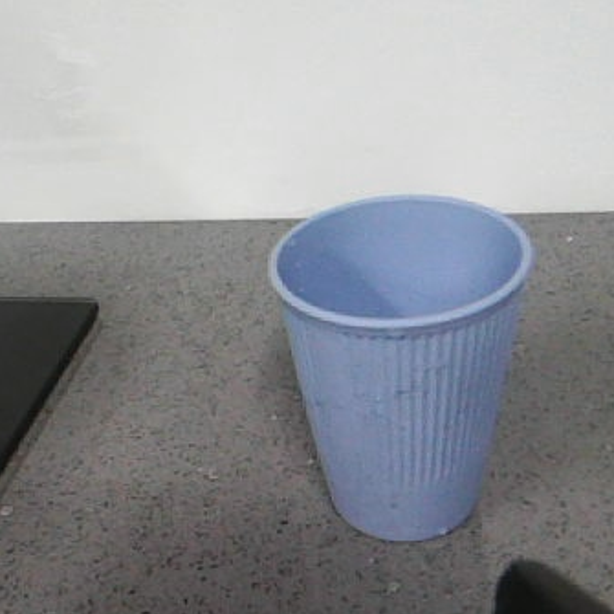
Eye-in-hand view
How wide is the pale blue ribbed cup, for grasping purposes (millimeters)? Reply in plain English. That'd be about 71 mm.
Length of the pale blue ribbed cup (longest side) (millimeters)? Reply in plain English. Somewhere around 119 mm.
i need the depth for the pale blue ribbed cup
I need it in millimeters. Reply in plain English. 335 mm or so.
